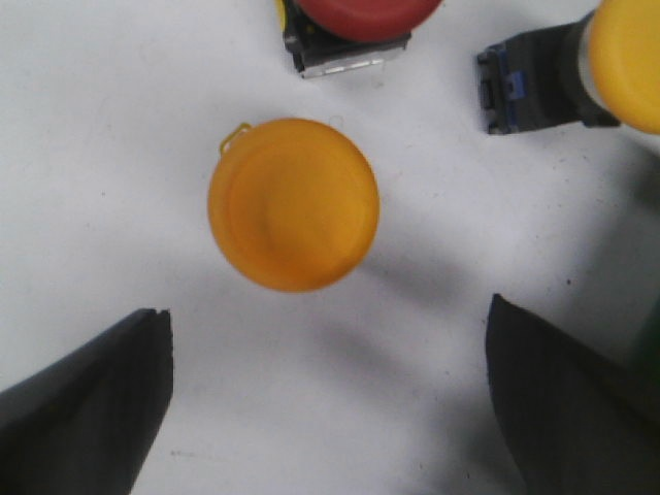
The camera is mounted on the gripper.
width (the yellow round-capped push button @ [294, 208]) (cm)	3.7
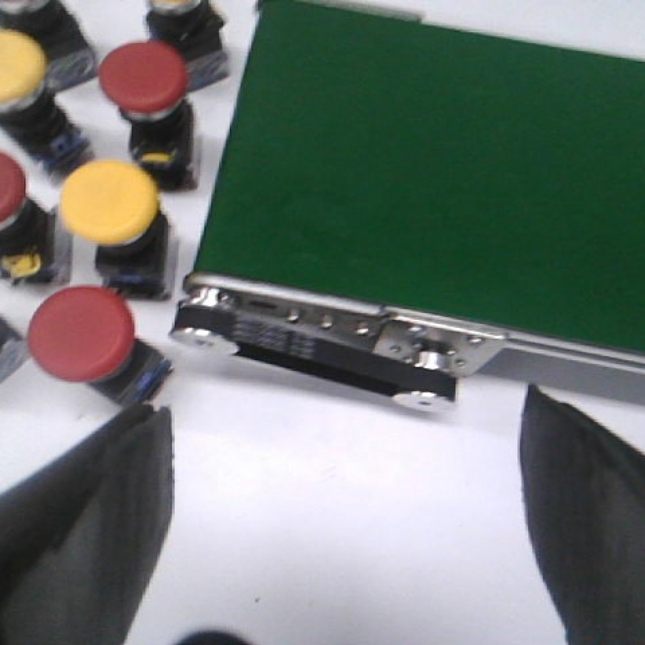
width (the red button @ [82, 328]) (cm)	3.7
